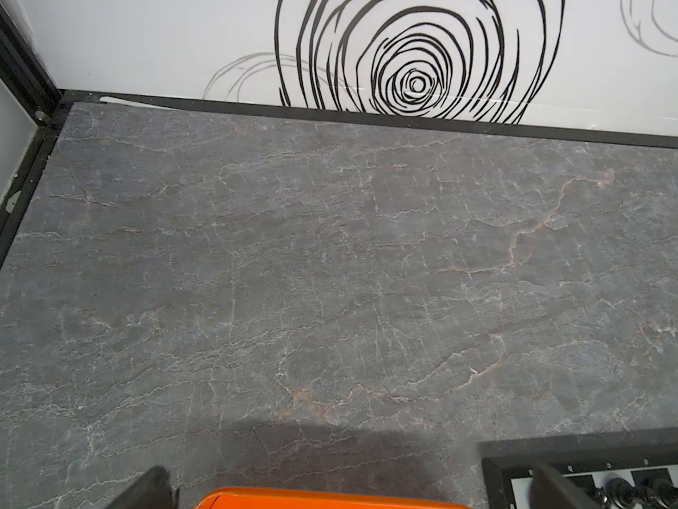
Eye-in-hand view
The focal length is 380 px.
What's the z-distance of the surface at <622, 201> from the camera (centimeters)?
I'd say 41.9 centimeters.
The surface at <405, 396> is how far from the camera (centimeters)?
Around 31.0 centimeters.
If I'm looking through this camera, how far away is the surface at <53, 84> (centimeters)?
46.1 centimeters.
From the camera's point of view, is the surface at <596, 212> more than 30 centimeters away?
Yep
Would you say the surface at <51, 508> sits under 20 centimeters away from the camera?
Nope
